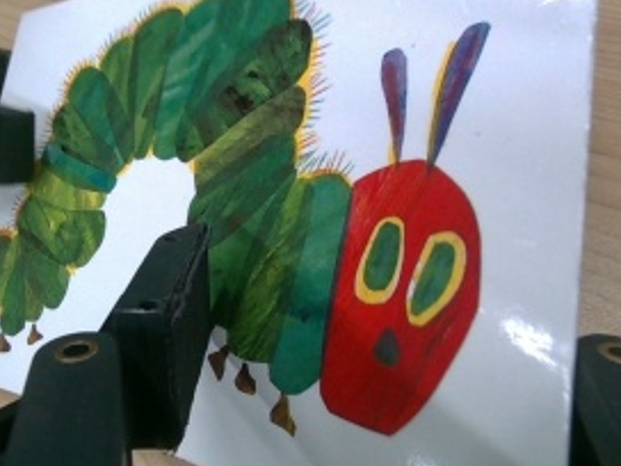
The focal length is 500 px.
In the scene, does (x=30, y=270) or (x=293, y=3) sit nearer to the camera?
(x=293, y=3)

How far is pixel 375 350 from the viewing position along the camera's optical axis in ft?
0.254

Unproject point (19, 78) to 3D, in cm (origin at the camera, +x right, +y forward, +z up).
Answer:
(-10.2, 16.6, 5.4)

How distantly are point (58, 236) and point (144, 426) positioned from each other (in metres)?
0.100

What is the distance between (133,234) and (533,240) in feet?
0.287

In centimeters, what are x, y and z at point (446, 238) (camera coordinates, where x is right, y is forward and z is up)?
(2.0, 7.7, -0.1)

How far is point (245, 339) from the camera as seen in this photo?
0.297ft

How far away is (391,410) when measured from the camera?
0.074 metres

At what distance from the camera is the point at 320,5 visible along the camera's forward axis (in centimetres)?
9.9

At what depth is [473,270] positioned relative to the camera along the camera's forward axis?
0.073 meters

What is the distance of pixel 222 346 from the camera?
0.092m

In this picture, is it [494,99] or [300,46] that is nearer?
[494,99]

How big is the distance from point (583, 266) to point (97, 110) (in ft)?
0.456

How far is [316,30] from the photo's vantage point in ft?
0.322

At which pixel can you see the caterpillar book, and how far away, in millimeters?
[268, 165], 96 millimeters

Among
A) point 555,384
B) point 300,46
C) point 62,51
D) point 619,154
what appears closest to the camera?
point 555,384

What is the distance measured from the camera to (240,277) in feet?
0.304

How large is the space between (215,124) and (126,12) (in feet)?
0.207
